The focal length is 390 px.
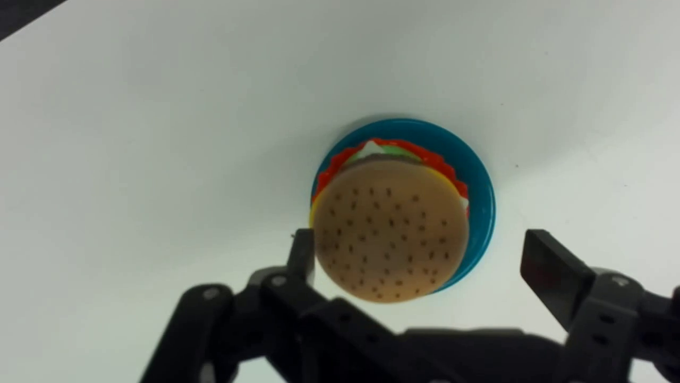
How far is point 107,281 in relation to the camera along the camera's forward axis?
267 mm

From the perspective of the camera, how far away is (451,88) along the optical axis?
0.667 ft

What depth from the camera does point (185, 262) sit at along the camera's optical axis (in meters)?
0.25

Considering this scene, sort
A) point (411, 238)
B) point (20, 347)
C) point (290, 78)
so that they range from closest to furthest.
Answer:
point (411, 238)
point (290, 78)
point (20, 347)

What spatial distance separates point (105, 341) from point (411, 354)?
279 millimetres

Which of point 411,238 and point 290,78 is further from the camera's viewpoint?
point 290,78

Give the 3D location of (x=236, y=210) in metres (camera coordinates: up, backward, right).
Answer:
(-0.011, -0.239, -0.065)

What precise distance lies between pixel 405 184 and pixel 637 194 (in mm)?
132

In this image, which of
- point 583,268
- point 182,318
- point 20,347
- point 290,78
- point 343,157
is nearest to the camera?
point 182,318

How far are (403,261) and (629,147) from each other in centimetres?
13.2

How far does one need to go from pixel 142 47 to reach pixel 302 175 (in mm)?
122

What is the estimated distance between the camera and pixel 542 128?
0.653ft

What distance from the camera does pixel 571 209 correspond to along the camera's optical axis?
20.4 centimetres

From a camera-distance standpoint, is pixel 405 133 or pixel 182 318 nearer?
pixel 182 318

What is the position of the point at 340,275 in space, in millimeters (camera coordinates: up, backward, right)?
(-35, -166, -1)

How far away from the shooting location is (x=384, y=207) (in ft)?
0.51

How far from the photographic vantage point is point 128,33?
0.23 meters

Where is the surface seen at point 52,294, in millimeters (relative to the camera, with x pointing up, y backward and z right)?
(-73, -278, -206)

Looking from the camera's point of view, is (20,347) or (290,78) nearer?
(290,78)

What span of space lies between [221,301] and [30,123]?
0.24m

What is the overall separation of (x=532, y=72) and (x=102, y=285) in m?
0.30

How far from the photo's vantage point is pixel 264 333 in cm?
11.5

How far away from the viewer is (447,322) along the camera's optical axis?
0.744 feet
